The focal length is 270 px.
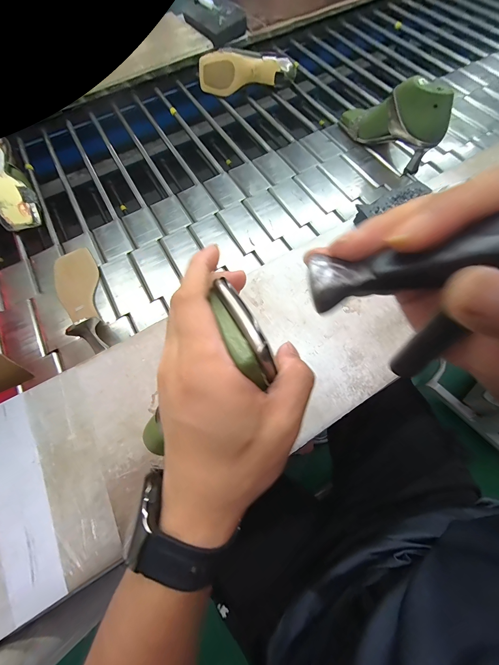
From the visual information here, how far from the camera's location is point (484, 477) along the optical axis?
45.4 centimetres

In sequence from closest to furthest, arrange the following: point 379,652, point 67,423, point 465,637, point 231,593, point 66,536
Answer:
point 465,637 < point 379,652 < point 66,536 < point 67,423 < point 231,593

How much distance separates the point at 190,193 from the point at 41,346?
41.3cm

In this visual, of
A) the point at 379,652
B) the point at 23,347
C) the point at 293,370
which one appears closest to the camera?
the point at 293,370

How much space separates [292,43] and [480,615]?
1.278 metres

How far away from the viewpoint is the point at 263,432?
14.3 centimetres

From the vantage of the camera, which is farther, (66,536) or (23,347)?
(23,347)

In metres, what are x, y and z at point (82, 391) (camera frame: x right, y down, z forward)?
(-0.226, 0.080, 0.370)

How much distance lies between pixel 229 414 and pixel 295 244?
45.9 centimetres

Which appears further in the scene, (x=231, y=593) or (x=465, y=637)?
(x=231, y=593)

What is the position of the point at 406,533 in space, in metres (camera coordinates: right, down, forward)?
(0.200, 0.257, 0.349)

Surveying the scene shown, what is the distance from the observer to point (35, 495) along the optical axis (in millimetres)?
326

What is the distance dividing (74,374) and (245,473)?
0.340m

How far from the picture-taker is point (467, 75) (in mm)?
723

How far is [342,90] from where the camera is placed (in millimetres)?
751

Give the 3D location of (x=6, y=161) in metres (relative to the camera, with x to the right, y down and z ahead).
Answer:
(-0.513, -0.361, 0.579)

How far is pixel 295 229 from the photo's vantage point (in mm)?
545

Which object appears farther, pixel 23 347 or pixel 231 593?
pixel 23 347

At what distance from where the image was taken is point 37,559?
0.986 ft

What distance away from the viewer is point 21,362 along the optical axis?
17.52 inches

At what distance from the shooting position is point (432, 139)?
0.519 meters

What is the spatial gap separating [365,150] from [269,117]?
26.5cm

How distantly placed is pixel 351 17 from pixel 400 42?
0.676 feet
